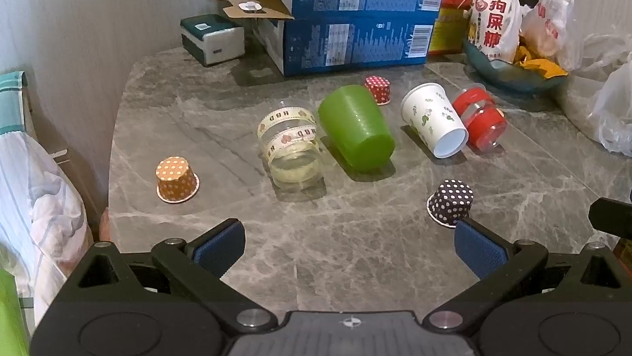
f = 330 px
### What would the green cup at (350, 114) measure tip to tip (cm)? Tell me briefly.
Tip to tip, the green cup at (350, 114) measures about 10.0 cm.

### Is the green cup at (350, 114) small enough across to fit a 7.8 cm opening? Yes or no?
Yes.

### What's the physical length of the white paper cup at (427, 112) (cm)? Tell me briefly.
In real life, the white paper cup at (427, 112) is about 9.9 cm long.

